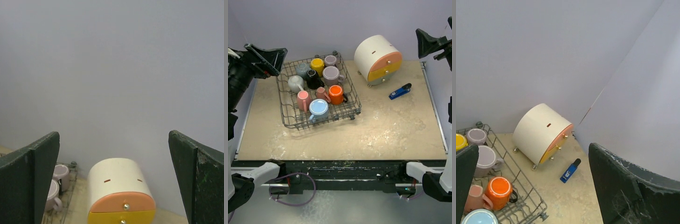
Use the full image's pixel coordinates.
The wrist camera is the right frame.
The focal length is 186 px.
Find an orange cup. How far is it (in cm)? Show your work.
Pixel: (499, 189)
Edge pixels: (486, 189), (509, 197)
Span in pixels = √((509 - 486)² + (197 - 189)²) = 24 px
Actual span ≈ 8.4 cm
Distance from the camera = focal length · actual span / span in pixels = 186 · 8.4 / 24 = 65.1 cm
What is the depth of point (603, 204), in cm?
11.4
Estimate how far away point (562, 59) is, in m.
0.803
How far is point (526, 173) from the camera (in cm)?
83.0
